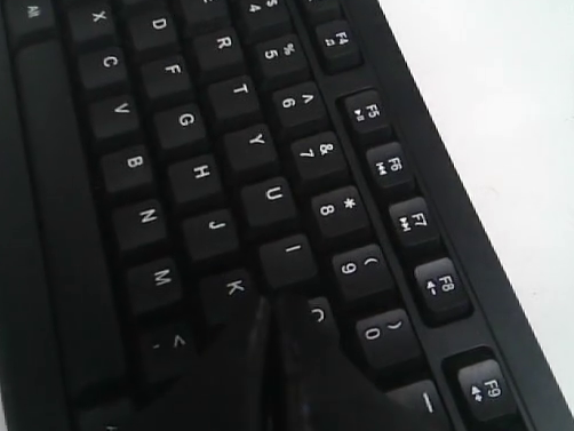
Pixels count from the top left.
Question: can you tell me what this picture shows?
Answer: a close-up of a black keyboard with white lettering on a white surface, with a dark, blurry gripper over some of the keys at the bottom.

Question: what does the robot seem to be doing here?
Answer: reaching toward the keyboard, maybe to press a key

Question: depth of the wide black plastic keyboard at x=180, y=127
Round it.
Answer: 18 centimetres.

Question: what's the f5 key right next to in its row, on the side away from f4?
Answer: the f5 key is next to the f6 key.

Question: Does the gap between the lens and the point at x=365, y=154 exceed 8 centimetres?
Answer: Yes.

